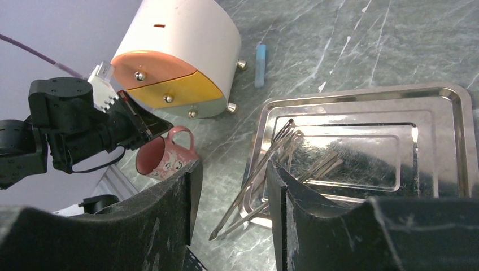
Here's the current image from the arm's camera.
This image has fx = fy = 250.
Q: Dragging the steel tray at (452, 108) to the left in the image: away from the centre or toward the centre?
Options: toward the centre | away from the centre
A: toward the centre
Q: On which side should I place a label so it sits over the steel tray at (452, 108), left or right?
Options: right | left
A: right
